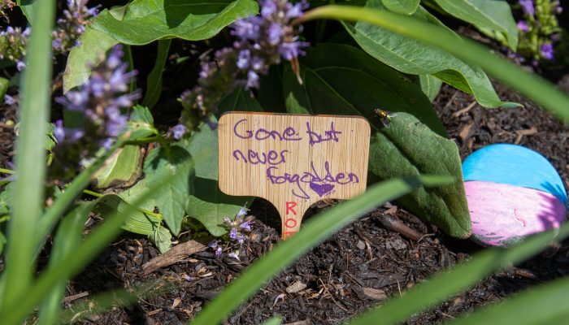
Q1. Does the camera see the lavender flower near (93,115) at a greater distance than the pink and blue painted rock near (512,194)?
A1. no

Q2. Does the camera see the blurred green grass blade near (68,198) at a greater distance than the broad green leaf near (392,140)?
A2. no

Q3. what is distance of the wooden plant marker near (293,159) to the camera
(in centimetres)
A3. 39.9 centimetres

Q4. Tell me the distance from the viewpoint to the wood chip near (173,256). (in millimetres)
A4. 409 millimetres

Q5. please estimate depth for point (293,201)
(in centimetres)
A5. 40.4 centimetres

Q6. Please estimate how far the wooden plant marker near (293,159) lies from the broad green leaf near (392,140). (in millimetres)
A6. 52 millimetres

